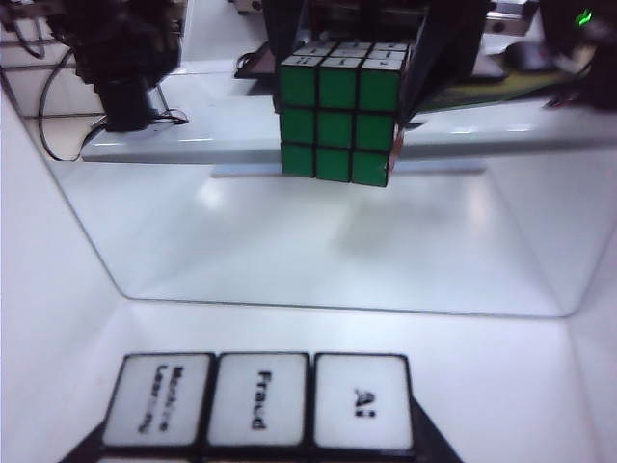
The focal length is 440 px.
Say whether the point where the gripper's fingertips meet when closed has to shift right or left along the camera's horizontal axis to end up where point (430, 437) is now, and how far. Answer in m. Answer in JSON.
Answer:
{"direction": "right", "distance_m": 0.030}

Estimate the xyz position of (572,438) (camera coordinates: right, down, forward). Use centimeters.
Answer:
(8.7, 7.0, 14.8)

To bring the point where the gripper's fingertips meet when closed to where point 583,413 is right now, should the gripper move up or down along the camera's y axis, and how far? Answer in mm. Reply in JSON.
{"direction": "down", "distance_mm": 27}

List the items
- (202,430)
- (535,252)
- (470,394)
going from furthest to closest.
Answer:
(535,252) > (470,394) > (202,430)

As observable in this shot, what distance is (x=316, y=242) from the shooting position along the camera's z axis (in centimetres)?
22.0

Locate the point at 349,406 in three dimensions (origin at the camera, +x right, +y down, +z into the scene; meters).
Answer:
(0.006, 0.032, 0.081)

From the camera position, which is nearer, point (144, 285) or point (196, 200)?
point (144, 285)

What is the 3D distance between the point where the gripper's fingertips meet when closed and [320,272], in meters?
0.114

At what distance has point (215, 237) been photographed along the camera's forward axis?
0.759ft

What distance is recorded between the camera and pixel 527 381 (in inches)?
6.41

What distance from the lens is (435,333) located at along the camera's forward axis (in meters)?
0.180

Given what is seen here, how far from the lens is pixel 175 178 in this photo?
26.8 centimetres

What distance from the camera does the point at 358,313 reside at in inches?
7.50

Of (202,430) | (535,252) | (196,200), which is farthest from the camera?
(196,200)

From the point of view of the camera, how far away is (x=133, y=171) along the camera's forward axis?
27.9 cm

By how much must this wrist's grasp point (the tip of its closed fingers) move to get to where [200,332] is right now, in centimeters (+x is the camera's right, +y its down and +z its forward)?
(-4.1, 0.8, 9.8)

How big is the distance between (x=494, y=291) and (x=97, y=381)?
0.565 ft

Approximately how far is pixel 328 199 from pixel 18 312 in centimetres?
16.5

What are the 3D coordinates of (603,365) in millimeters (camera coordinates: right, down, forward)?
(107, 50, 163)

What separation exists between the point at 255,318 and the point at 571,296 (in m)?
0.134

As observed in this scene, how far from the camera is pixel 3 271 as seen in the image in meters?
0.235

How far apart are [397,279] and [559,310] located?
0.066 metres

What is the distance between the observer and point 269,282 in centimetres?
20.8

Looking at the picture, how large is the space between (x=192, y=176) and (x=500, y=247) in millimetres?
178

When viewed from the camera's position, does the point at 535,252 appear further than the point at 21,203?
No

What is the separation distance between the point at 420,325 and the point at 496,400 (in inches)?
1.51

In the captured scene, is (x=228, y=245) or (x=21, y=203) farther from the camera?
(x=21, y=203)
